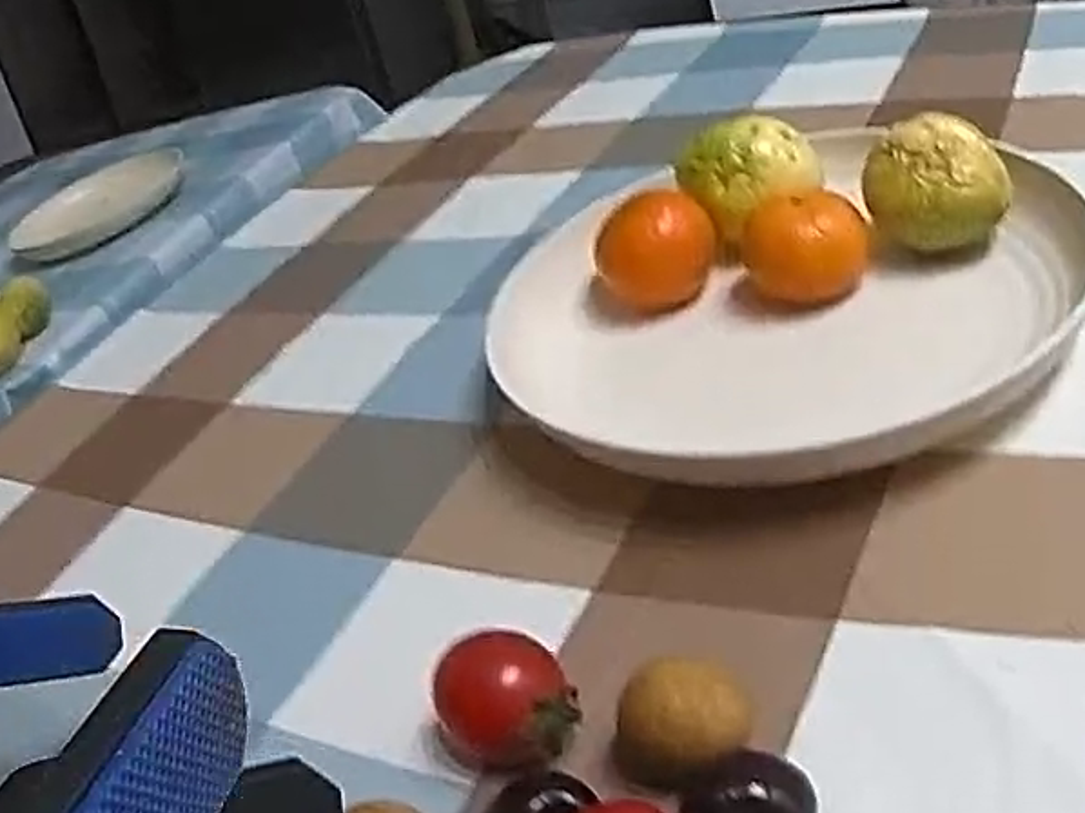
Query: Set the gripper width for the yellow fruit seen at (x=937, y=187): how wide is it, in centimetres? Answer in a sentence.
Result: The true width of the yellow fruit seen at (x=937, y=187) is 4.8 cm.
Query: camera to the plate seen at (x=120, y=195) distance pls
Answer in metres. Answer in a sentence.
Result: The plate seen at (x=120, y=195) is at a depth of 0.971 m.
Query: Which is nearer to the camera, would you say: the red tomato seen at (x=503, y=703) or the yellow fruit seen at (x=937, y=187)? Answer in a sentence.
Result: Looking at the red tomato seen at (x=503, y=703) and the yellow fruit seen at (x=937, y=187), the camera sits closer to the red tomato.
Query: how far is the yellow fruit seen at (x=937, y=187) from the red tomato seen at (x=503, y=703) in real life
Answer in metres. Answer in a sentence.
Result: A straight line from the red tomato seen at (x=503, y=703) to the yellow fruit seen at (x=937, y=187) would be 0.216 m long.
